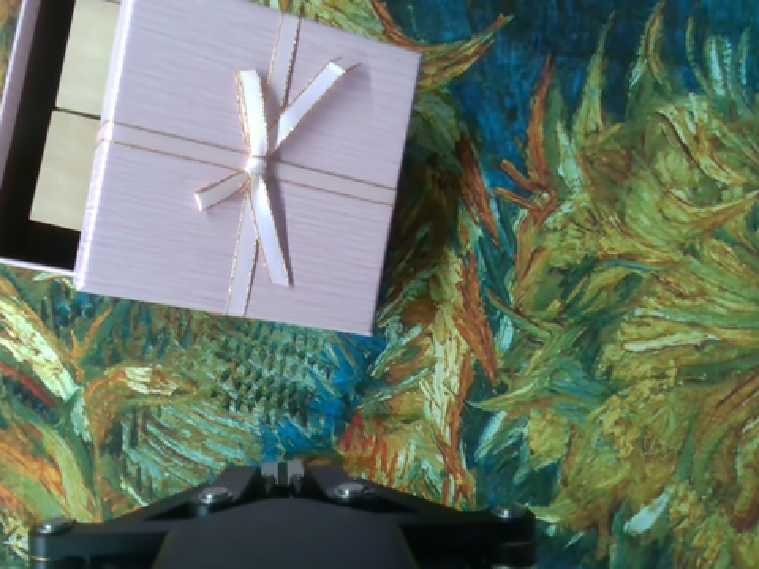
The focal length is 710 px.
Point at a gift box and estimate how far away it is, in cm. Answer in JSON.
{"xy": [247, 147], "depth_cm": 34.6}
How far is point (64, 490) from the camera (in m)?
0.42
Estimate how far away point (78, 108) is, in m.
0.37
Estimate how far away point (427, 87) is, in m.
0.43
